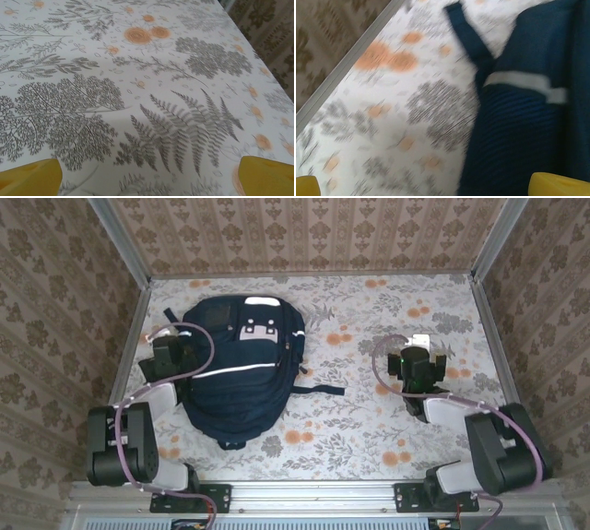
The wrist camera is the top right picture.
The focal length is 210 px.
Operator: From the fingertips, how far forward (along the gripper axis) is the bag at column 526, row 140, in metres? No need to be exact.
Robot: Approximately 0.03 m
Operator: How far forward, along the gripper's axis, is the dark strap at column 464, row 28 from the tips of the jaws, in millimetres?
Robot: Approximately 201 mm
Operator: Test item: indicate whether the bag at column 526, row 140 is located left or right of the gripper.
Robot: Right
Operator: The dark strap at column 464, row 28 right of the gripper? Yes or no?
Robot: Yes
